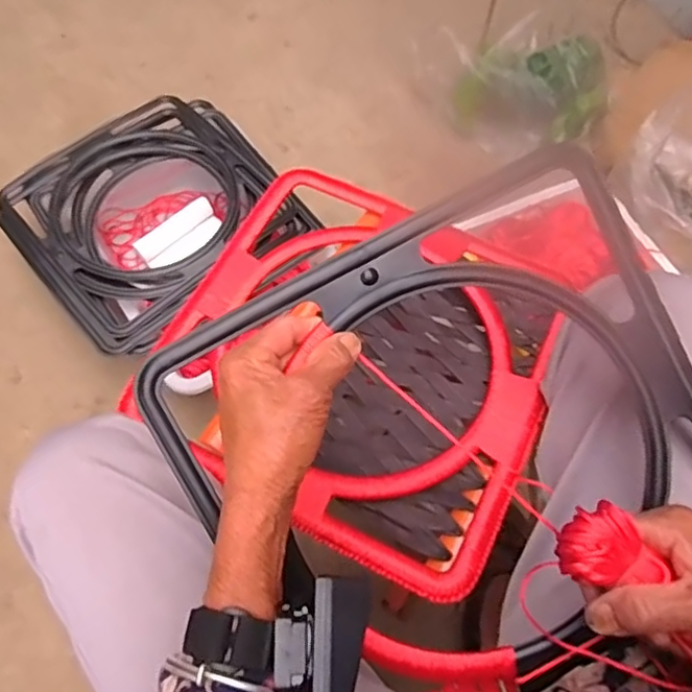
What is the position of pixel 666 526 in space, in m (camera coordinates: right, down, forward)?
(0.180, 0.102, 0.352)

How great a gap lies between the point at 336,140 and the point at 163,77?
0.35m

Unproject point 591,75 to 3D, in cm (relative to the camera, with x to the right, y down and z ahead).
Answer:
(43.0, -47.6, 109.7)

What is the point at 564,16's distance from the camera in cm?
108.4

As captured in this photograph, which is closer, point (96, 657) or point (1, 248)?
point (96, 657)

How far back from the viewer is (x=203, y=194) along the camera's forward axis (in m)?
1.03

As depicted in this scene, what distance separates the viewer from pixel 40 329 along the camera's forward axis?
0.91 metres

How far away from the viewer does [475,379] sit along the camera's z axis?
1.877ft

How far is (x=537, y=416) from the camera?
54.0 cm

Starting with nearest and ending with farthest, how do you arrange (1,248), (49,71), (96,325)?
1. (96,325)
2. (1,248)
3. (49,71)

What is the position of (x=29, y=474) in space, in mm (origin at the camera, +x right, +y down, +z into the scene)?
(-210, 85, 401)

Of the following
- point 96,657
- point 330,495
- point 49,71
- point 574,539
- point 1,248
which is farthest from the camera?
point 49,71

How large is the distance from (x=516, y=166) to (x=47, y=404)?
0.74 metres

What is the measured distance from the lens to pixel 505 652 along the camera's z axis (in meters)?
0.41

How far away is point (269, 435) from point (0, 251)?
857mm

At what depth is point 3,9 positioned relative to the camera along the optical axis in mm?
1223

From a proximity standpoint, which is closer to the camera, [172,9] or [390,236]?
[390,236]

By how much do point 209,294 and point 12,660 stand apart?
0.56 meters

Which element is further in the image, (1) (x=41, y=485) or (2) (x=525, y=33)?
(2) (x=525, y=33)

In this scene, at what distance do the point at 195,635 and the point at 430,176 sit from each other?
3.280 feet

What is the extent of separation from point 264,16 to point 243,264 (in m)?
0.90

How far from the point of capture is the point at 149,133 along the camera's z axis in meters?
0.94

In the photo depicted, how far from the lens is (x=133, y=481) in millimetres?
416
